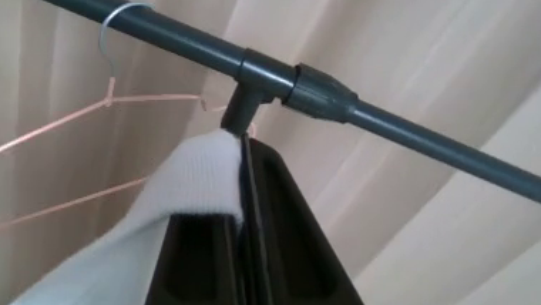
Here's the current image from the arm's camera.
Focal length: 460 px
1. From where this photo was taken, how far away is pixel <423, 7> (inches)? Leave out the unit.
24
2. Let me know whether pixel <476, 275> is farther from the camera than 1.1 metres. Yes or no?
no
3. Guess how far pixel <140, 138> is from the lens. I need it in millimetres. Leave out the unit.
747
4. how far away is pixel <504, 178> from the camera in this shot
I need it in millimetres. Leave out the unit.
401
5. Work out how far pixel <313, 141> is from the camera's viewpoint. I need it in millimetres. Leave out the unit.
729
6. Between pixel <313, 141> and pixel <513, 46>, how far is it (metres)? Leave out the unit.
0.28
